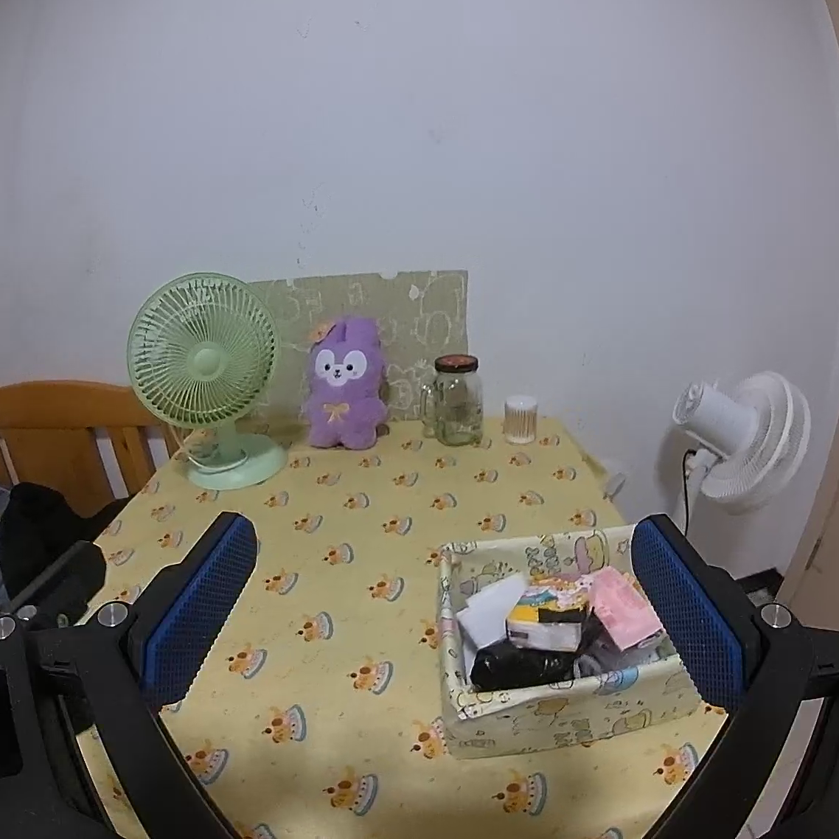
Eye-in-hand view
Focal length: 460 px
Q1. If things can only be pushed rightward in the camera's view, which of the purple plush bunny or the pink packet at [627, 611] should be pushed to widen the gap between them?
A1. the pink packet

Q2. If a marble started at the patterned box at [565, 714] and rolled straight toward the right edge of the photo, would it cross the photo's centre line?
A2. no

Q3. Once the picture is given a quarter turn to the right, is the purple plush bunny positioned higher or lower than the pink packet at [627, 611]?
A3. higher

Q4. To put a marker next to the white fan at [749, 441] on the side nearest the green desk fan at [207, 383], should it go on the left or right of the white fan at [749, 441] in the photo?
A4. left

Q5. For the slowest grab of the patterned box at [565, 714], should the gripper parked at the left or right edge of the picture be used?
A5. left

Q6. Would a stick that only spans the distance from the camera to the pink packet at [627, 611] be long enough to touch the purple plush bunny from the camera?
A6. no

